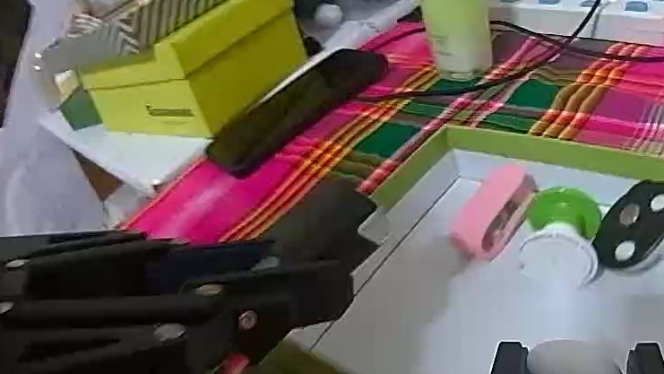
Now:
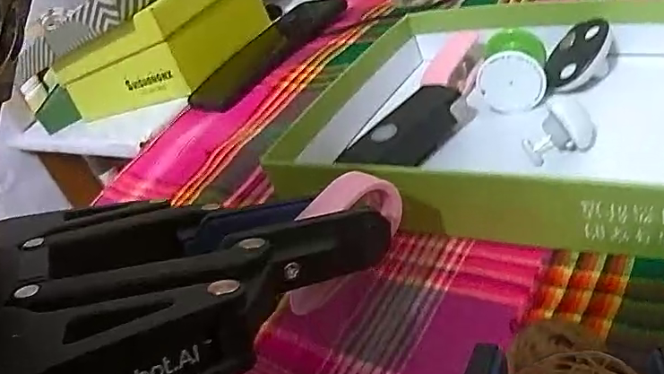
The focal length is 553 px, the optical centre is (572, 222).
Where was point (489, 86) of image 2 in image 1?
[530, 261]
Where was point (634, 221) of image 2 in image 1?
out of view
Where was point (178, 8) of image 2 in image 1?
[202, 44]
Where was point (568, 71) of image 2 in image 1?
[626, 250]
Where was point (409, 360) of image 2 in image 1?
out of view
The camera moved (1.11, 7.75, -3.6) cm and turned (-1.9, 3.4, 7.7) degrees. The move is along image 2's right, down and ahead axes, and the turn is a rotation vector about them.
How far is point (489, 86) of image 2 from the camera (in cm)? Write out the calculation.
Match in image 1: (530, 261)
Lens distortion: small
With the camera's turn undone = (530, 261) rotated by (1.9, -3.4, -7.7) degrees = (501, 250)
Shift in y = 250 - 86 = 164 px
Pixels from centre = 250 - 222 = 28 px
Depth = (focal length × move down - pixels from centre × move ahead) / shift = (553 × 7.75 - 28 × (-3.6)) / 164 = (4285.75 - (-100.8)) / 164 = 4386.55 / 164 = 26.7 cm
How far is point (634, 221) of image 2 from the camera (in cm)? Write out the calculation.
Match in image 1: out of view, so can't triangulate
Depth by eye ≈ 18.0 cm
